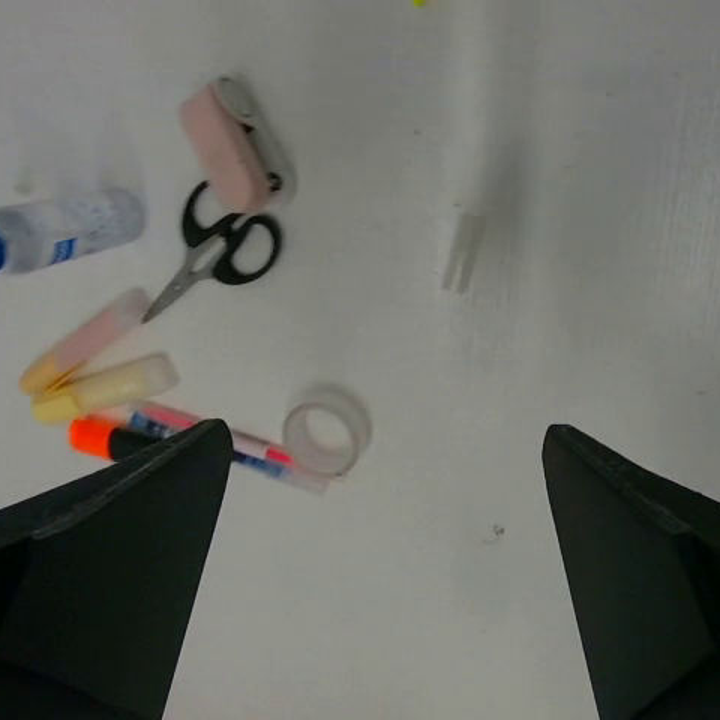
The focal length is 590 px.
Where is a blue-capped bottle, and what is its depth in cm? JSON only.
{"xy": [47, 237], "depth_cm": 27.8}
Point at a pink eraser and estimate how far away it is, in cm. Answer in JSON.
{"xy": [227, 143], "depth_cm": 27.3}
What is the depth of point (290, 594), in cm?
42.6
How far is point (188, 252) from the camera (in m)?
0.339
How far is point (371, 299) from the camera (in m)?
0.322
